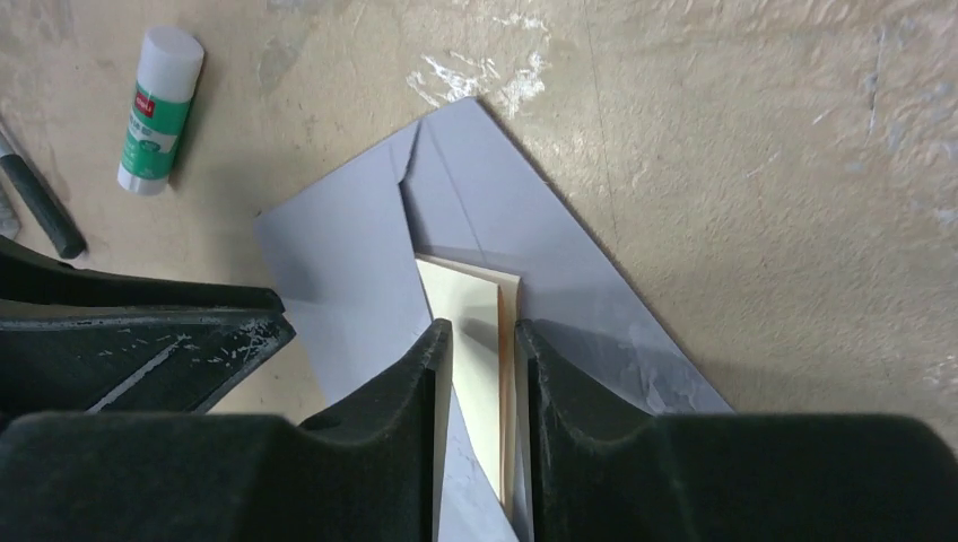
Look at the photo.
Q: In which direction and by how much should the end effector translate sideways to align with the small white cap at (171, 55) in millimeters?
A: 119 mm left
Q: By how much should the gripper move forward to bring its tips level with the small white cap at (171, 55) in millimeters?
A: 107 mm
